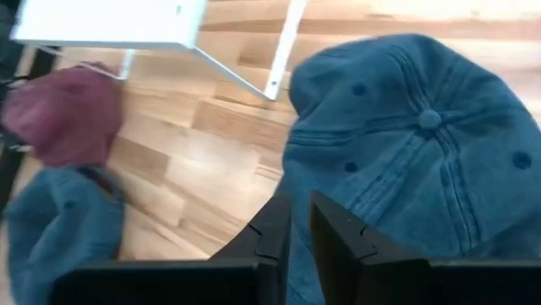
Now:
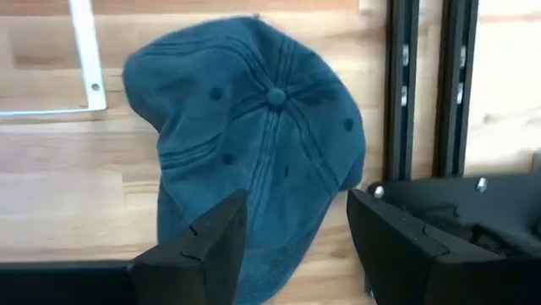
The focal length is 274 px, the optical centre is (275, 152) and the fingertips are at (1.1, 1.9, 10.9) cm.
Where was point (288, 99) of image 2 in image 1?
[442, 124]
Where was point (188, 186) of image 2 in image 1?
[301, 169]
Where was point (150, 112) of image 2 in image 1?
[299, 96]
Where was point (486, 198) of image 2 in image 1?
out of view
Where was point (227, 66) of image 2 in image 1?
[381, 68]
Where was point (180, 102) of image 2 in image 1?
[325, 91]
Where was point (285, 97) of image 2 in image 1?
[439, 122]
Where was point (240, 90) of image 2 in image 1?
[389, 105]
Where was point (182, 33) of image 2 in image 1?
[354, 43]
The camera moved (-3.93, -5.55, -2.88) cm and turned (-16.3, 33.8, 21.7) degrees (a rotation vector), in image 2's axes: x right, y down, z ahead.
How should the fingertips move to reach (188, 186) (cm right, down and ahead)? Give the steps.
In image 1: (301, 169)
Lens distortion: small
Without the rotation = (301, 169) rotated by (16.3, -33.8, -21.7) degrees = (117, 109)
Parallax in y = 109 - 186 = -77 px
Pixels from centre = 109 - 152 = -43 px
Depth = (focal length · move down - pixels from centre · move ahead) / parallax = (274 · (-5.55) - (-43) · (-2.88)) / (-77) = (-1520.7 - 123.84) / (-77) = -1644.54 / (-77) = 21.4 cm
Right of the camera = (x - centre x) · depth / focal length = (188 - 275) · 21.4 / 274 = -6.8 cm
Down from the camera = (y - centre y) · depth / focal length = (186 - 152) · 21.4 / 274 = 2.7 cm
Offset = (right, down, depth) - fingertips = (-6.8, 2.7, 21.4) - (1.1, 1.9, 10.9) = (-7.9, 0.8, 10.5) cm
Would the fingertips close on that exact spot? no
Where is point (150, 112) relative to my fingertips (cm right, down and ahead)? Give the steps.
In image 1: (299, 96)
Lens distortion: small
Without the rotation = (299, 96) rotated by (16.3, -33.8, -21.7) degrees = (69, 19)
Parallax in y = 19 - 112 = -93 px
Pixels from centre = 19 - 152 = -133 px
Depth = (focal length · move down - pixels from centre · move ahead) / parallax = (274 · (-5.55) - (-133) · (-2.88)) / (-93) = (-1520.7 - 383.04) / (-93) = -1903.74 / (-93) = 20.5 cm
Right of the camera = (x - centre x) · depth / focal length = (150 - 275) · 20.5 / 274 = -9.4 cm
Down from the camera = (y - centre y) · depth / focal length = (112 - 152) · 20.5 / 274 = -3.0 cm
Offset = (right, down, depth) - fingertips = (-9.4, -3.0, 20.5) - (1.1, 1.9, 10.9) = (-10.5, -4.9, 9.6) cm
Would the fingertips close on that exact spot? no
